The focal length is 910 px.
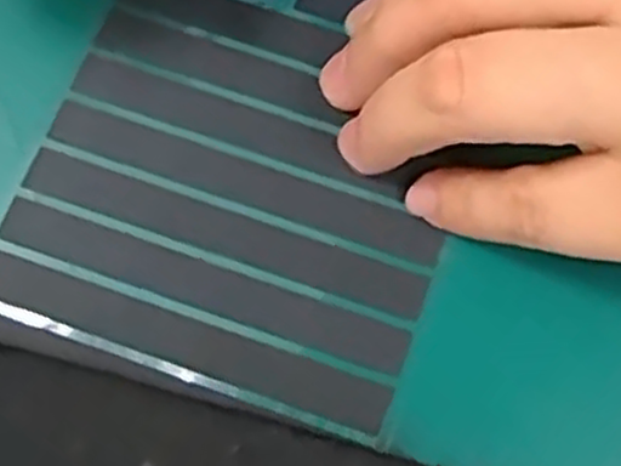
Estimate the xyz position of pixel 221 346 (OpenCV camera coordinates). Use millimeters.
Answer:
(-19, 24, 199)

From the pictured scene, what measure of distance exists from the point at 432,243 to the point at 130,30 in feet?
0.283

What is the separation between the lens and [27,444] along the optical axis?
7.10 inches

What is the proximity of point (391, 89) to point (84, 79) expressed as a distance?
0.078 m

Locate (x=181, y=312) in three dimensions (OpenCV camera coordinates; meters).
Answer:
(-0.027, 0.017, 0.200)

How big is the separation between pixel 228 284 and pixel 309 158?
0.033m

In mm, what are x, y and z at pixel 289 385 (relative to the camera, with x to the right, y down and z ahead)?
(-4, 32, 195)

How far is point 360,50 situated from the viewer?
0.622 feet

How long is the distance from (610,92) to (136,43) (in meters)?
0.116

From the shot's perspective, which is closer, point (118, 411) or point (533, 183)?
point (533, 183)

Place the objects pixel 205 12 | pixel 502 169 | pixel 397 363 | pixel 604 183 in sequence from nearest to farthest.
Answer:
pixel 604 183
pixel 502 169
pixel 397 363
pixel 205 12

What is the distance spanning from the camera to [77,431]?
0.596 ft

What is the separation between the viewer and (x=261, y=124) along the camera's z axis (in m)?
0.207

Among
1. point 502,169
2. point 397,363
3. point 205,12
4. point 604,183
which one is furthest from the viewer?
point 205,12

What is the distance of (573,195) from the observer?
155 mm

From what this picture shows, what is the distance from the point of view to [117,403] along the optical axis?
0.604ft

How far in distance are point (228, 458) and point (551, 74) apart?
0.307ft

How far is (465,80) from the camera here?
0.499 ft

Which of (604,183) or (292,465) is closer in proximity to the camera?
(604,183)

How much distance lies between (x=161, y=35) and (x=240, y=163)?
37mm

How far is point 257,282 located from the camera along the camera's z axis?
20.1 cm

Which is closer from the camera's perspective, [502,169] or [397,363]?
[502,169]

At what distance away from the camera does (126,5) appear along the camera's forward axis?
8.52 inches
